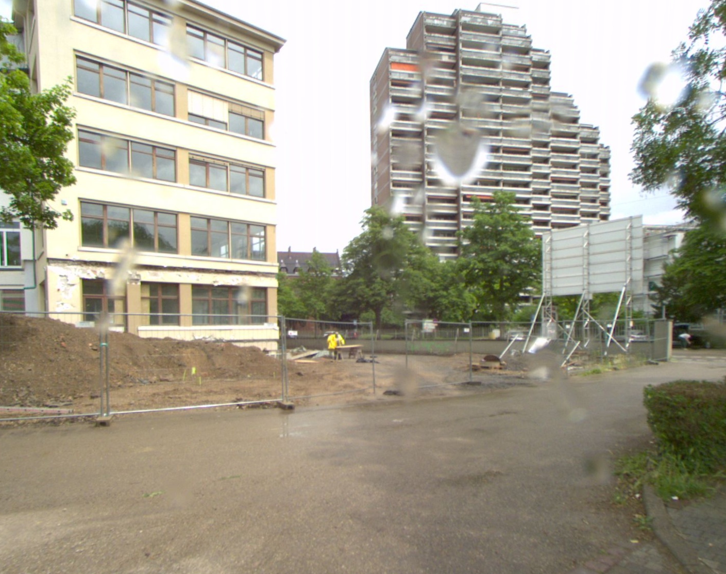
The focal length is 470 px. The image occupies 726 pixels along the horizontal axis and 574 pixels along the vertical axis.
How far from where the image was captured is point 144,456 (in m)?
6.48

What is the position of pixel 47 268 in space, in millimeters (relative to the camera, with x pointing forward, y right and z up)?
(23657, -15981, 825)

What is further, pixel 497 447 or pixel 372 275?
pixel 372 275

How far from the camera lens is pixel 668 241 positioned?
174ft

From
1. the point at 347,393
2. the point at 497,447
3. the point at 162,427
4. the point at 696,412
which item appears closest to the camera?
the point at 696,412

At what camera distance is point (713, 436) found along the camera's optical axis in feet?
14.2

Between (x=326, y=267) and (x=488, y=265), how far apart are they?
2410 centimetres

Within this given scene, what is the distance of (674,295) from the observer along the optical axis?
43.3m

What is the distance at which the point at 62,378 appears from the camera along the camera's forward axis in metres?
12.1

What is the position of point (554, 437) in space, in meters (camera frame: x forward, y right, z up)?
(7.66, 3.20, -2.52)

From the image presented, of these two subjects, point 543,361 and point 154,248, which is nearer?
point 543,361

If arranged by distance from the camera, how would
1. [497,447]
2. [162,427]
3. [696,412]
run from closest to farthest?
[696,412], [497,447], [162,427]

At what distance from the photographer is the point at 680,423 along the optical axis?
4.55 meters

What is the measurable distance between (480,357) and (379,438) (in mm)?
22960

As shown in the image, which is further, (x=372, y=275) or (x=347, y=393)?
(x=372, y=275)

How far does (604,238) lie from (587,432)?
18.5m

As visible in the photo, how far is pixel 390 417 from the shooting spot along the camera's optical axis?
9.88 m

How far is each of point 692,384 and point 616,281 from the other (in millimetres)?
8948

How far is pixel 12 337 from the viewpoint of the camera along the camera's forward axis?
1246 cm

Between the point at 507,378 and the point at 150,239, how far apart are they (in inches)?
1037

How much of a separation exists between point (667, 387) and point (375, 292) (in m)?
28.3

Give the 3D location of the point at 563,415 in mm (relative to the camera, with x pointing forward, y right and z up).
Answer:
(10062, 4373, -2819)

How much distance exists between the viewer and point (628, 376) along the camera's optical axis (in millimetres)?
18141
